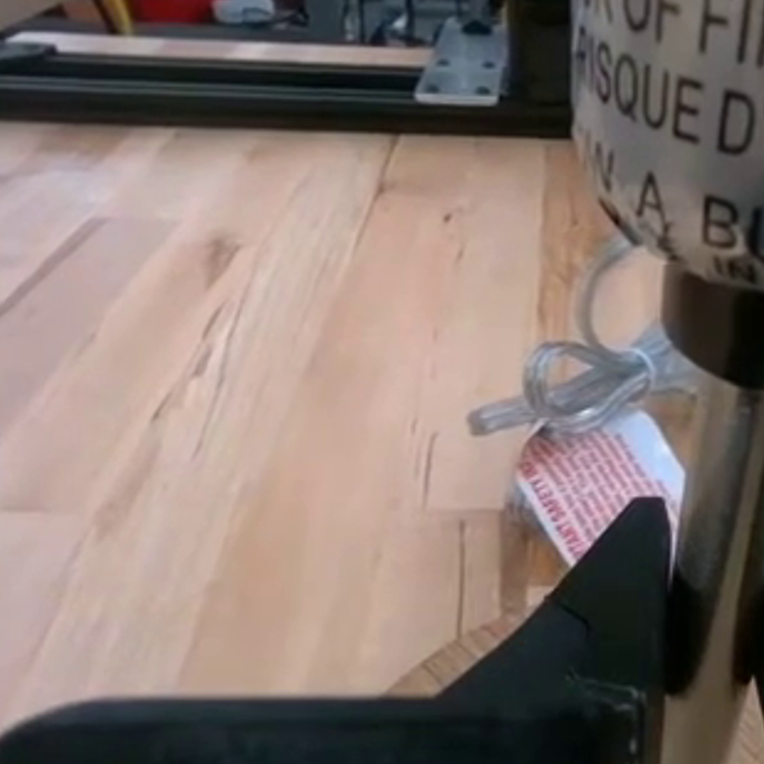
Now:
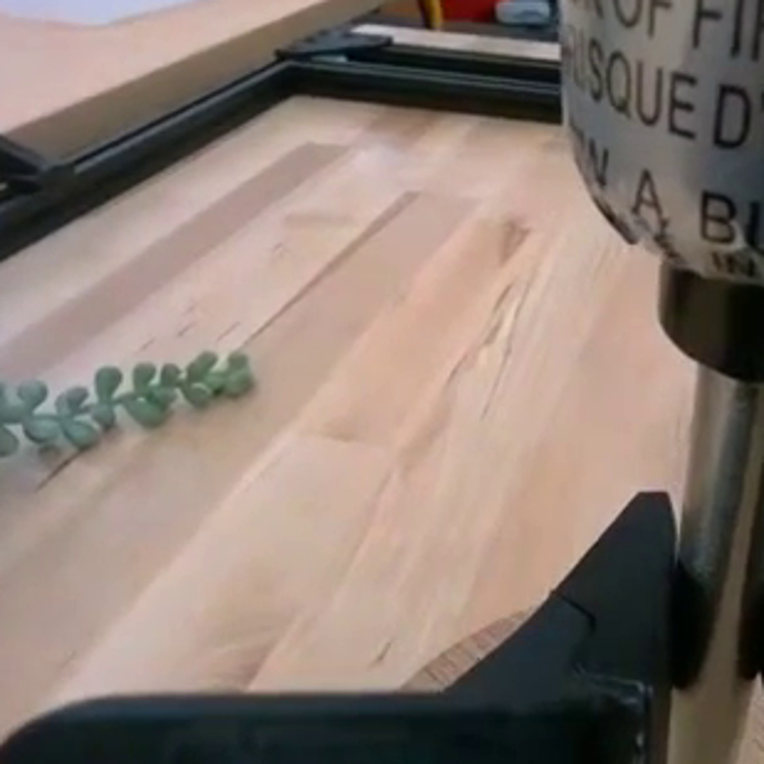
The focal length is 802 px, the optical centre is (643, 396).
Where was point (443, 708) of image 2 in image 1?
on the gripper
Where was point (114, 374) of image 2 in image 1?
out of view
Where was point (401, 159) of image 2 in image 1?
[81, 184]
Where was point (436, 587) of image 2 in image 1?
[147, 653]
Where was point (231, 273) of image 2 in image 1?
out of view
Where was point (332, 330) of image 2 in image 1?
[1, 387]
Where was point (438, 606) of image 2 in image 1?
[151, 674]
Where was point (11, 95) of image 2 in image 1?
out of view
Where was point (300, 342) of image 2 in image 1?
out of view
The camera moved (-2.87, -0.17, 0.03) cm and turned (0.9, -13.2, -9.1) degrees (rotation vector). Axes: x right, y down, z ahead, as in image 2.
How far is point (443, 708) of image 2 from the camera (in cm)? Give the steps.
Match in image 1: it moves with the camera, so can't triangulate
Depth ≈ 3.5 cm
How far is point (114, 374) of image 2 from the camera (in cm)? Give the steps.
Match in image 1: out of view, so can't triangulate
Depth ≈ 26.9 cm
